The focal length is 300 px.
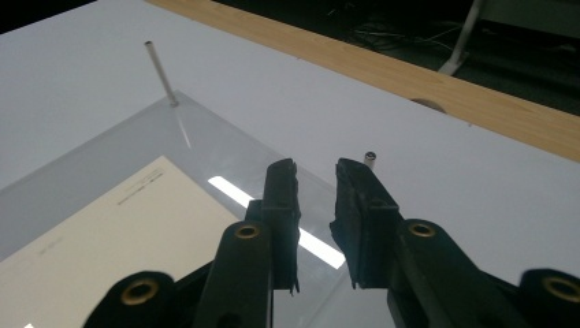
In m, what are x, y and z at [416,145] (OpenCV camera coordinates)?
(0.111, -0.016, 0.259)

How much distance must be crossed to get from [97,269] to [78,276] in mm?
12

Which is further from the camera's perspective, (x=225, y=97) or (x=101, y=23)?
(x=101, y=23)

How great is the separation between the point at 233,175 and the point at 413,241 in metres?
0.190

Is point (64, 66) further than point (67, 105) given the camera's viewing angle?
Yes

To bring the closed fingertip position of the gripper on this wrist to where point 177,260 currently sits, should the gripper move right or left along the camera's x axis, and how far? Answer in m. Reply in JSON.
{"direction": "left", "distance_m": 0.083}

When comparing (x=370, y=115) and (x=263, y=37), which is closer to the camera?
(x=370, y=115)

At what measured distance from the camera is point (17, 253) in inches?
8.02

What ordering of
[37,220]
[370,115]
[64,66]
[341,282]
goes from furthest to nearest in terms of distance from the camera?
[64,66] → [370,115] → [37,220] → [341,282]

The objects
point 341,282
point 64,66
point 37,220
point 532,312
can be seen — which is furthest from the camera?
point 64,66

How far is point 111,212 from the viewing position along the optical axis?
0.730ft

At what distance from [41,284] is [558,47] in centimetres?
224.8

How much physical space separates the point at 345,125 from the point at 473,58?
170.9 centimetres

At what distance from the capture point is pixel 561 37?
1573 millimetres

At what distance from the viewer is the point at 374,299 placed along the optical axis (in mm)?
176

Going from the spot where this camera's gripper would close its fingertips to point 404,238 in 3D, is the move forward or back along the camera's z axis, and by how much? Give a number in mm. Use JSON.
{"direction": "back", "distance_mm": 44}

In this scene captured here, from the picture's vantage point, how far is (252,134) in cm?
27.4

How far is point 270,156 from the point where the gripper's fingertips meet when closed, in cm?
14.5

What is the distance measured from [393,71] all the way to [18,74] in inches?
18.09

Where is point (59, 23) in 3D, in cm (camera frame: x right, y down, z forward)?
(-35.1, -21.4, 45.0)

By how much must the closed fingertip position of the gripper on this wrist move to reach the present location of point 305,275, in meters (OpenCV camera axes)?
(0.001, 0.064, 0.075)

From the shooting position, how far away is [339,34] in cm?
169.3

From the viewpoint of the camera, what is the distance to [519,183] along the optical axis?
9.04 inches

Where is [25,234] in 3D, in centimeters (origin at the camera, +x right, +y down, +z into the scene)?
(-19.1, 5.1, 21.3)

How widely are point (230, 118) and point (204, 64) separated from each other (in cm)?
11.1

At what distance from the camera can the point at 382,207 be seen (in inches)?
2.92

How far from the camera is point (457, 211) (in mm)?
215
